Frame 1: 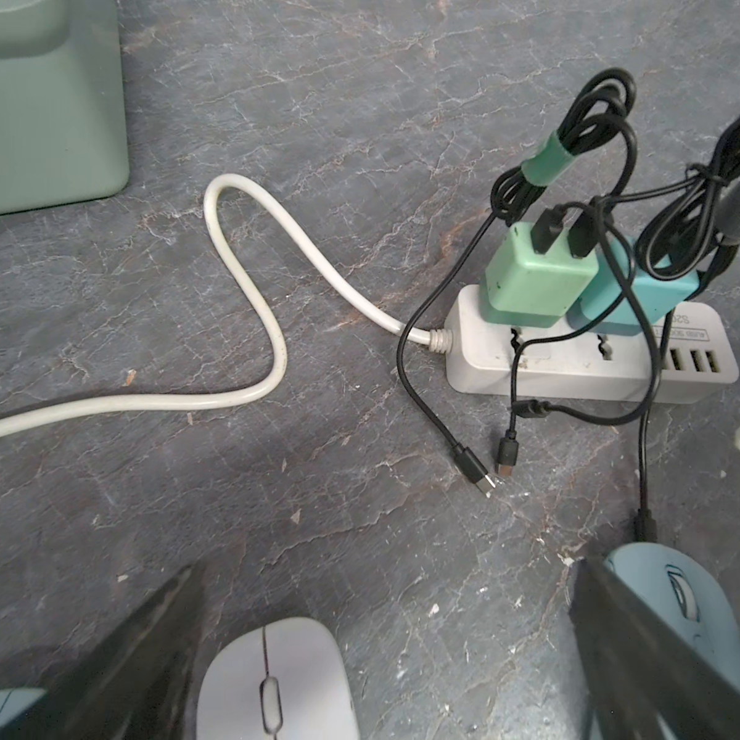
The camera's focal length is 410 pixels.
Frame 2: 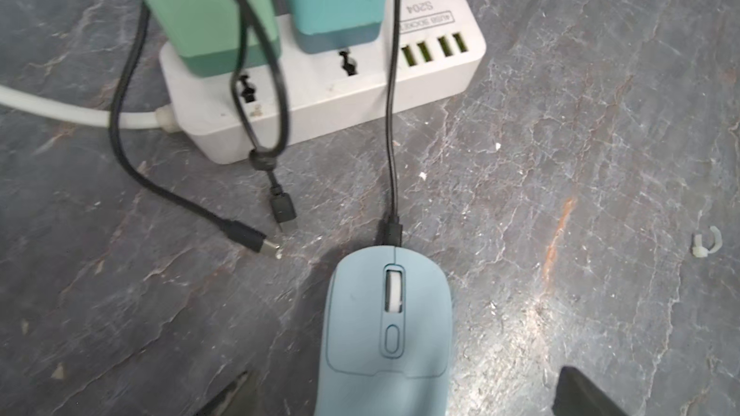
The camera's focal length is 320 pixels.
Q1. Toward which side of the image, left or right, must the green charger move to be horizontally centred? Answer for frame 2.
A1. right

